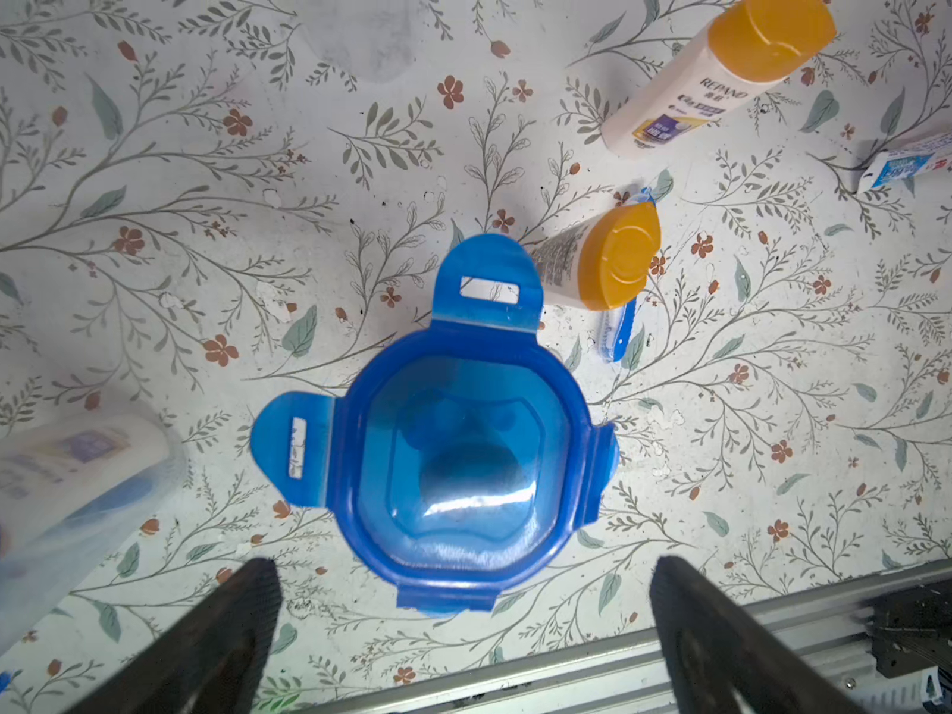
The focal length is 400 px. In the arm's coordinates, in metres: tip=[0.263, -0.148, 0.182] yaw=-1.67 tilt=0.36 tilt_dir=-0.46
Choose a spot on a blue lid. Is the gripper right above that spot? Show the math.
Blue lid: pixel (457, 457)
Where the gripper would land: (464, 520)
Error right in the picture ~ -0.003 m
Error up in the picture ~ 0.018 m
Picture right, in the arm's axes = (cos(yaw), sin(yaw)) = (cos(-1.67), sin(-1.67)) = (-0.099, -0.995)
Picture up, in the arm's axes = (-sin(yaw), cos(yaw)) = (0.995, -0.099)
Move = error right * picture right + error up * picture up = -0.003 * (-0.099, -0.995) + 0.018 * (0.995, -0.099) = (0.018, 0.001) m
New position = tip + move = (0.263, -0.148) + (0.018, 0.001) = (0.281, -0.147) m
Length of the move = sqrt(0.018**2 + 0.001**2) = 0.018 m
Lined up (within 0.02 m)? 0.018 < 0.02, so yes
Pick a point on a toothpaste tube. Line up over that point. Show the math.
Toothpaste tube: pixel (920, 162)
Where the gripper would land: (464, 520)
Error right in the picture ~ 0.347 m
Error up in the picture ~ 0.152 m
Picture right, in the arm's axes = (cos(yaw), sin(yaw)) = (cos(-1.67), sin(-1.67)) = (-0.099, -0.995)
Picture up, in the arm's axes = (-sin(yaw), cos(yaw)) = (0.995, -0.099)
Move = error right * picture right + error up * picture up = 0.347 * (-0.099, -0.995) + 0.152 * (0.995, -0.099) = (0.117, -0.360) m
New position = tip + move = (0.263, -0.148) + (0.117, -0.360) = (0.380, -0.508) m
Length of the move = sqrt(0.117**2 + (-0.360)**2) = 0.379 m
Lined up before the move (within 0.02 m)? 0.379 >= 0.02, so no
